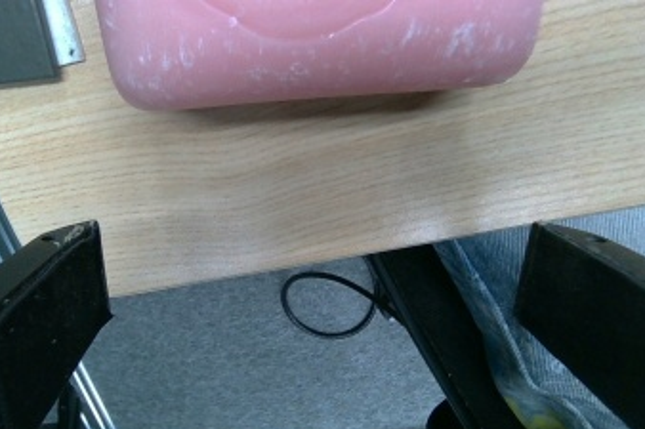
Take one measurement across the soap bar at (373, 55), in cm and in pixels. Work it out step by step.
Real span ≈ 7.4 cm
Edges: (105, 55), (529, 55)
Span in the image = 529 − 105 = 424 px
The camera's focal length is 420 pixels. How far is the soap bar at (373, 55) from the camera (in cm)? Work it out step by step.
Depth = focal length × real span ÷ span in the image = 420 × 7.4 ÷ 424 = 7.3 cm
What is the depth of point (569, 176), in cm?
9.9
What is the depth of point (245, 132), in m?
0.10
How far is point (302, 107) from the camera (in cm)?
10.1
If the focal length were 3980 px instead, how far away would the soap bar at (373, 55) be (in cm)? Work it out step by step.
Depth = focal length × real span ÷ span in the image = 3980 × 7.4 ÷ 424 = 69.5 cm
